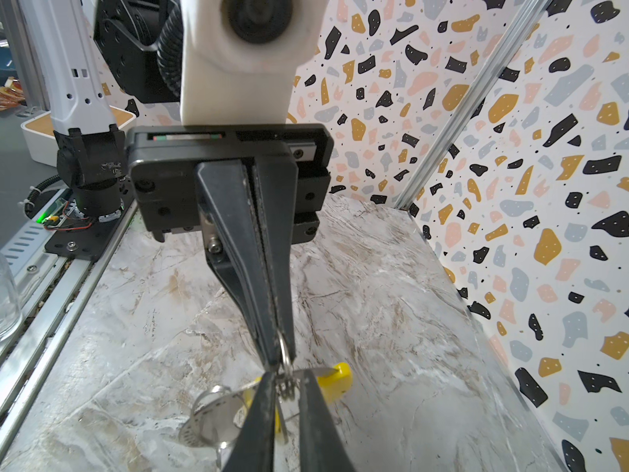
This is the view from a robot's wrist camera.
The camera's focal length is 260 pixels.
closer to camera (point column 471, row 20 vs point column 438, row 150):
Point column 471, row 20
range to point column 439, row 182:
0.810 m
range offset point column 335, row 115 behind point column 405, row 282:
0.104 m
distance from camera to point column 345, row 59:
0.644 m
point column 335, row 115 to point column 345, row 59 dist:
0.123 m
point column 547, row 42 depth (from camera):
0.604 m
